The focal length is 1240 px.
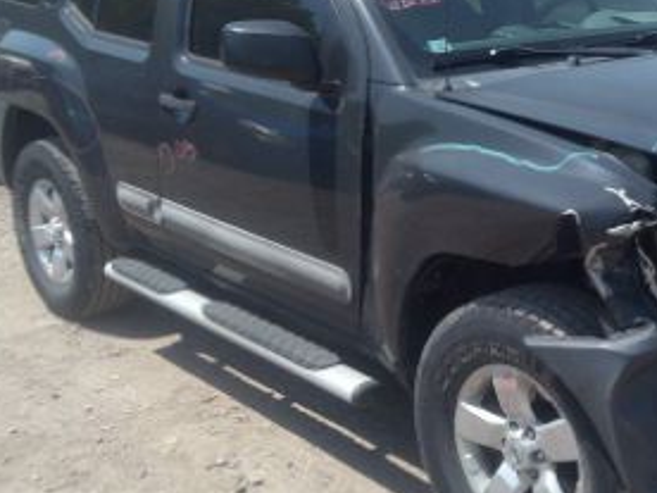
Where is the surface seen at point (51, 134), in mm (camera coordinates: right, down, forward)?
(-1319, -540, 6149)

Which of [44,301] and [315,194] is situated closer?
[315,194]

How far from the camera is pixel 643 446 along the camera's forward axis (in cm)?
295

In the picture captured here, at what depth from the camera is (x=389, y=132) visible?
381 cm

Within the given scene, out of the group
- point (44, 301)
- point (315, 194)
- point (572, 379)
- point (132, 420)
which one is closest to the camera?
point (572, 379)

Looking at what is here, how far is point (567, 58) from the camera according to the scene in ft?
13.1

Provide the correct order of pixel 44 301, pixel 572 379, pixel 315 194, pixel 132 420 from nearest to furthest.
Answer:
pixel 572 379
pixel 315 194
pixel 132 420
pixel 44 301

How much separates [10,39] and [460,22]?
2.83 metres

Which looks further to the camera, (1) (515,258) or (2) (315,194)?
(2) (315,194)

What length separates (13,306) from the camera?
6.55 m

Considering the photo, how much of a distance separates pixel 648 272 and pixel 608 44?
143 cm

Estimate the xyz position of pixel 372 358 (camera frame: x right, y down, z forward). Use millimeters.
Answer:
(149, 372, 4154)

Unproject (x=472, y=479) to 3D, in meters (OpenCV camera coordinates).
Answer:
(0.42, 0.68, 3.61)

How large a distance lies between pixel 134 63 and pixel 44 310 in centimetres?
184

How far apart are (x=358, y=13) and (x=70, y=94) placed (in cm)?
199

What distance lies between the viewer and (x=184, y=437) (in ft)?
15.9

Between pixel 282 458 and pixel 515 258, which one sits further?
pixel 282 458

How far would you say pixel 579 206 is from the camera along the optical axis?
10.1 feet

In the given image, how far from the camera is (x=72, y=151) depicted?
223 inches

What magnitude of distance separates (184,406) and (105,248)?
0.98 metres

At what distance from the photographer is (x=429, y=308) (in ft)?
12.7

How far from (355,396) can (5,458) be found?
1551mm

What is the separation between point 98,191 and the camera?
18.2ft
